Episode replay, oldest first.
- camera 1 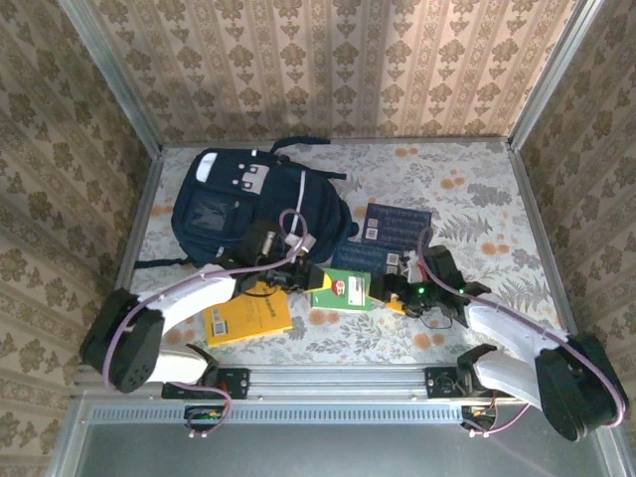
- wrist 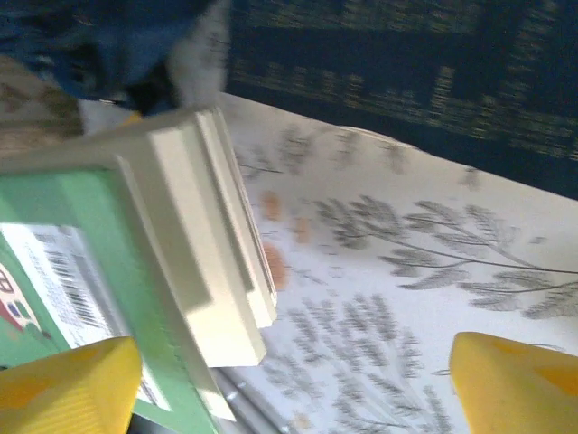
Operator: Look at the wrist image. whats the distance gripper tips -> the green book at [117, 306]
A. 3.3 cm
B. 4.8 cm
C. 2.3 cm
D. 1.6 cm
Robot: B
